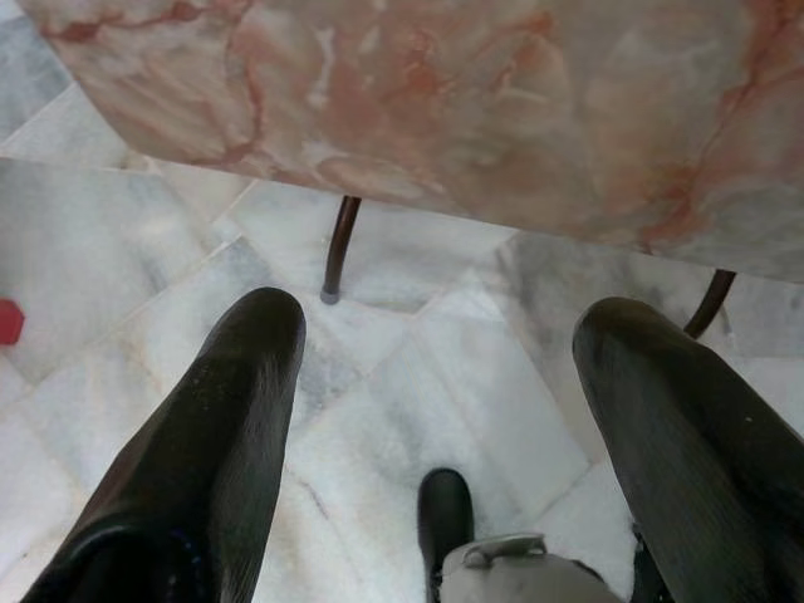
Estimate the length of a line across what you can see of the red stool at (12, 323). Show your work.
True size ≈ 5.6 cm
Edge pixels: (12, 302), (12, 343)
Size in the image = 343 - 302 = 41 px
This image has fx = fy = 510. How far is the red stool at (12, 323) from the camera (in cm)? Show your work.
Distance from the camera = focal length × true size / size in the image = 510 × 5.6 / 41 = 69.7 cm
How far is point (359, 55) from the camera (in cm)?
31.7
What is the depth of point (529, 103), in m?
0.332
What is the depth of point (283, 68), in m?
0.338
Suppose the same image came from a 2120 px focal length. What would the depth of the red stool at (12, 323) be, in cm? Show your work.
Distance from the camera = focal length × true size / size in the image = 2120 × 5.6 / 41 = 289.6 cm
